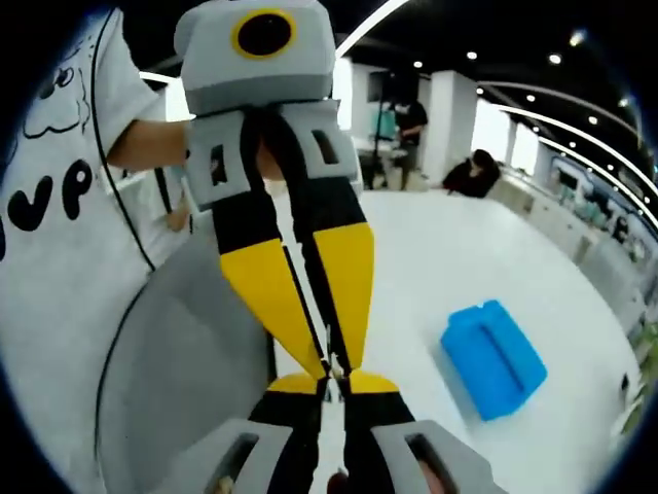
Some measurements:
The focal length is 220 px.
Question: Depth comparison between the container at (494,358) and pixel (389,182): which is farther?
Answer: Pixel (389,182).

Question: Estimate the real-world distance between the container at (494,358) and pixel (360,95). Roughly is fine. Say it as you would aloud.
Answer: Four hundred eighty-two centimetres.

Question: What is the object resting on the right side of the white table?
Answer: It is a small plastic box or tray with a recessed middle.

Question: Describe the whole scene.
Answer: A gripper's jaws are in the foreground, facing a second, similar device held over a white table. Someone in a white T-shirt with black printing stands at the left, and a plastic box lies on the table. Behind them is a bright, open room with ceiling lights, white columns and a few other people.

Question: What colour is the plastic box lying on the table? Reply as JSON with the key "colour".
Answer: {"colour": "blue"}

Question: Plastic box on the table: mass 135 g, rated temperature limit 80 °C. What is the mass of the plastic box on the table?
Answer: 135 g

